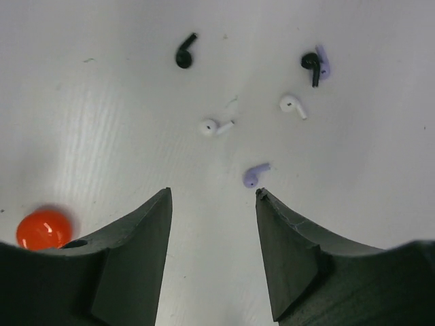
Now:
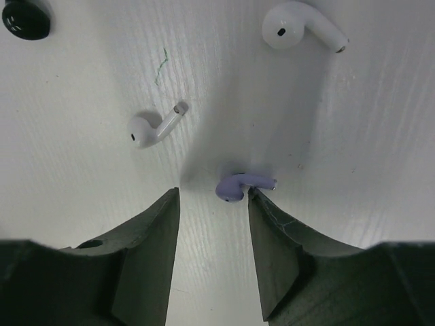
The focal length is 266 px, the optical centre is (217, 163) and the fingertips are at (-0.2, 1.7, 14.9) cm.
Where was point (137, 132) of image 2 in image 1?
[211, 126]
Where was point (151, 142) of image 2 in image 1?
[215, 134]
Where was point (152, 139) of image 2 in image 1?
[216, 132]
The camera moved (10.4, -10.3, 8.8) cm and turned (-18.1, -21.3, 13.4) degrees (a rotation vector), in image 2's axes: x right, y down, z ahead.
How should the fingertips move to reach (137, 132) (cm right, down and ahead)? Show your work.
Same point in image 1: (211, 126)
Lens distortion: small
Corrected for the turn = (211, 126) rotated by (18.1, 21.3, -13.4) degrees = (297, 18)
Shift in x = 297 - 137 = 160 px
Pixels from centre = 297 - 217 = 80 px
Depth = (focal length · move right - pixels from centre · move ahead) / shift = (266 · 10.4 - 80 · 8.8) / 160 = (2766.4 - 704) / 160 = 2062.4 / 160 = 12.9 cm
Right of the camera = (x - centre x) · depth / focal length = (137 - 217) · 12.9 / 266 = -3.9 cm
Down from the camera = (y - centre y) · depth / focal length = (132 - 163) · 12.9 / 266 = -1.5 cm
Offset = (right, down, depth) - fingertips = (-3.9, -1.5, 12.9) - (-0.2, 1.7, 14.9) = (-3.7, -3.2, -2.0) cm
Is that point where the fingertips would close? no
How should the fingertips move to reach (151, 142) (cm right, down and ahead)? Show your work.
Same point in image 1: (215, 134)
Lens distortion: small
Corrected for the turn = (215, 134) rotated by (18.1, 21.3, -13.4) degrees = (304, 26)
Shift in x = 304 - 151 = 153 px
Pixels from centre = 304 - 217 = 87 px
Depth = (focal length · move right - pixels from centre · move ahead) / shift = (266 · 10.4 - 87 · 8.8) / 153 = (2766.4 - 765.6) / 153 = 2000.8 / 153 = 13.1 cm
Right of the camera = (x - centre x) · depth / focal length = (151 - 217) · 13.1 / 266 = -3.3 cm
Down from the camera = (y - centre y) · depth / focal length = (142 - 163) · 13.1 / 266 = -1.0 cm
Offset = (right, down, depth) - fingertips = (-3.3, -1.0, 13.1) - (-0.2, 1.7, 14.9) = (-3.1, -2.7, -1.8) cm
Is that point where the fingertips would close? no
